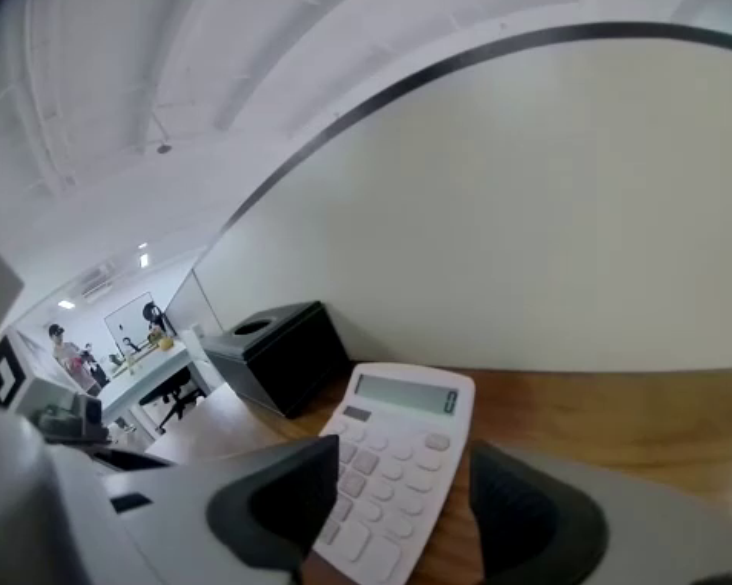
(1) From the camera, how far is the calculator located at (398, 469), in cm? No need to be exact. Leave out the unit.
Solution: 12
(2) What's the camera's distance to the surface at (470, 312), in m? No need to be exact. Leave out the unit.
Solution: 0.19
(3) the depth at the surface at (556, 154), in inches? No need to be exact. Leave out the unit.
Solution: 4
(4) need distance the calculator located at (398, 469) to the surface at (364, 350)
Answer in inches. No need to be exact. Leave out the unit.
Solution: 7
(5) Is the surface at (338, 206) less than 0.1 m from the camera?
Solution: no
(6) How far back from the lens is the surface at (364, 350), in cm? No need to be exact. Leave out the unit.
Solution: 30
